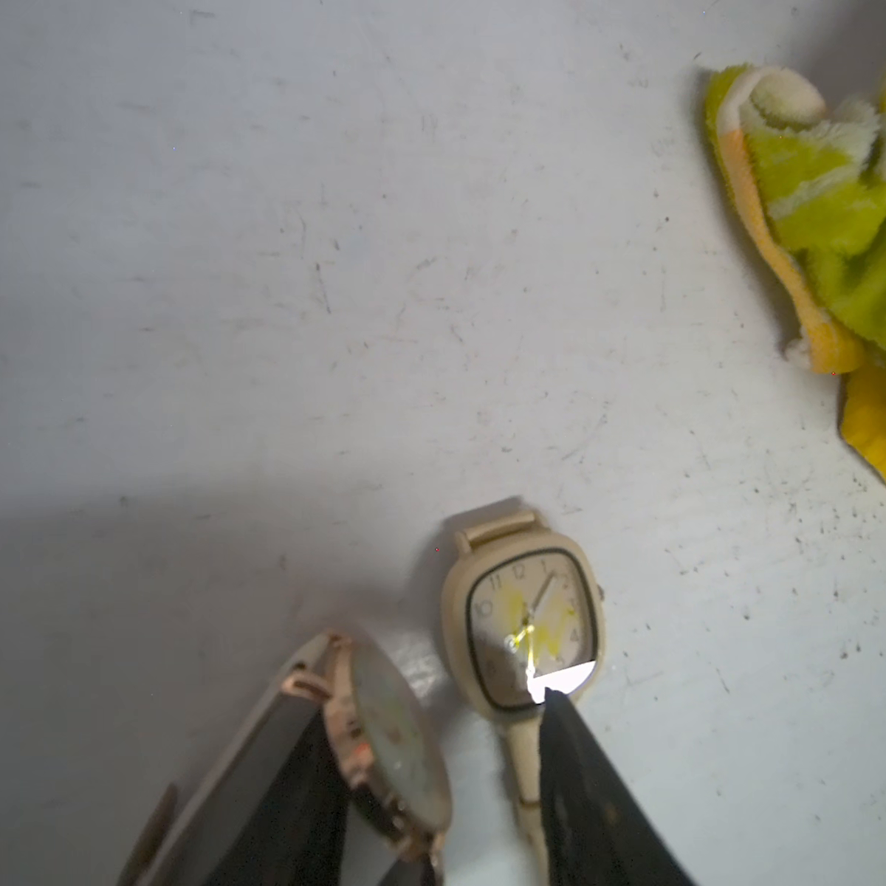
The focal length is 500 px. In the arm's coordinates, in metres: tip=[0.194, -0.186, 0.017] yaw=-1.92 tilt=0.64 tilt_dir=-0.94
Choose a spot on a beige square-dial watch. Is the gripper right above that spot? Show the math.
Beige square-dial watch: at (527, 630)
Spot straight below the gripper: (427, 696)
Gap right in the image: about 0.018 m
Gap up in the image: about 0.013 m
Image right, in the arm's axes = (cos(yaw), sin(yaw)) = (cos(-1.92), sin(-1.92)) = (-0.342, -0.940)
Image up, in the arm's axes = (-sin(yaw), cos(yaw)) = (0.940, -0.342)
Move = gap right * image right + gap up * image up = 0.018 * (-0.342, -0.940) + 0.013 * (0.940, -0.342) = (0.006, -0.021) m
Goal = tip + move = (0.194, -0.186) + (0.006, -0.021) = (0.200, -0.207) m
Length of the move = sqrt(0.006^2 + (-0.021)^2) = 0.022 m
Lined up (within 0.02 m)? 0.022 >= 0.02, so no
